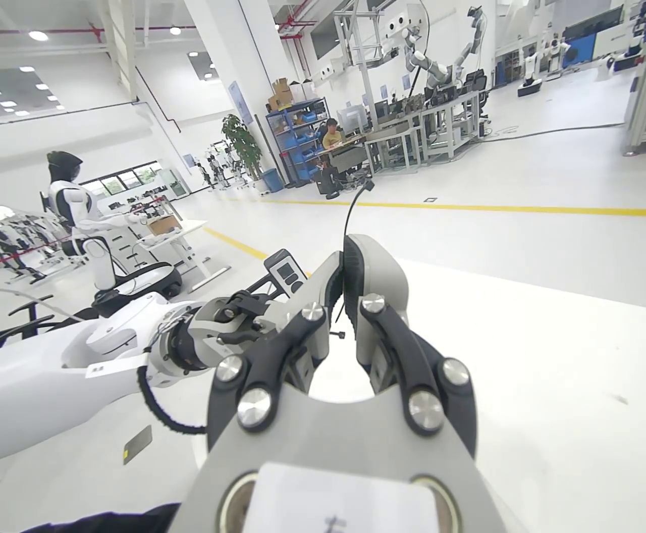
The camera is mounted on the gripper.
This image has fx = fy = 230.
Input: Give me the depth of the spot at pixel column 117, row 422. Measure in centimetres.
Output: 130.4 centimetres.
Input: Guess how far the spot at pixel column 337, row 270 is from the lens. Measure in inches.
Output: 4.2 inches.
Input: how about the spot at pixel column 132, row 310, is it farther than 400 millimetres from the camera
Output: No.
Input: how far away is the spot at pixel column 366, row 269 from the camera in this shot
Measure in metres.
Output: 0.097 metres.
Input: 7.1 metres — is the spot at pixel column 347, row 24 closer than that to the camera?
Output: Yes.
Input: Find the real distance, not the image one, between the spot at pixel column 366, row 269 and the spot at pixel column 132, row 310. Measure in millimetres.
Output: 304 millimetres.
